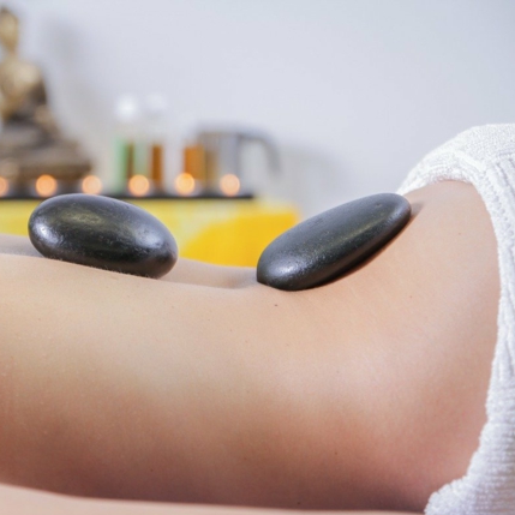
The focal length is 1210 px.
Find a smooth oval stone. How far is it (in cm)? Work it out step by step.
Location: (331, 243)
Edges: (257, 279), (409, 204)
Apparent span = √((409 - 257)² + (279 - 204)²) = 169 px
Real span ≈ 8.3 cm
Depth = focal length · real span / apparent span = 1210 · 8.3 / 169 = 59.4 cm
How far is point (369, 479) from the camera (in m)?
0.559
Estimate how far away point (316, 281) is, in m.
0.590
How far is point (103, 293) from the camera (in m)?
0.573
